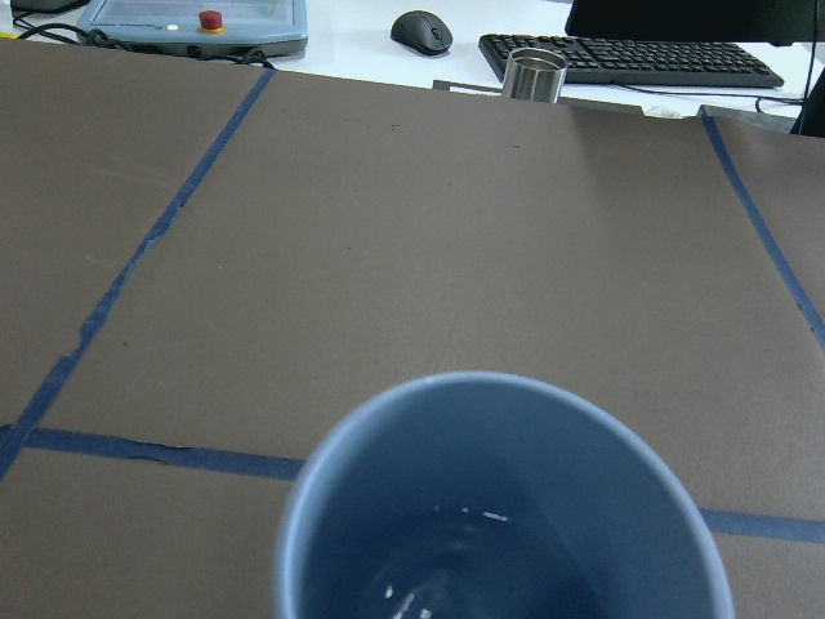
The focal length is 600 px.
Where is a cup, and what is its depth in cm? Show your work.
Location: (534, 71)
Endpoints: (506, 70), (563, 78)
Span in pixels = sqrt((563 - 506)**2 + (78 - 70)**2) = 58 px
Physical span ~ 5.4 cm
Depth = focal length * physical span / span in pixels = 600 * 5.4 / 58 = 55.9 cm
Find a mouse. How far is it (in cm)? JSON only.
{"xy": [419, 31], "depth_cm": 86.4}
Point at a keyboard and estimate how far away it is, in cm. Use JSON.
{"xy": [597, 61], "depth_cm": 85.0}
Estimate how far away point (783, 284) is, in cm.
37.8
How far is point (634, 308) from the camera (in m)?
0.349
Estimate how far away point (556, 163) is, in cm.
46.4
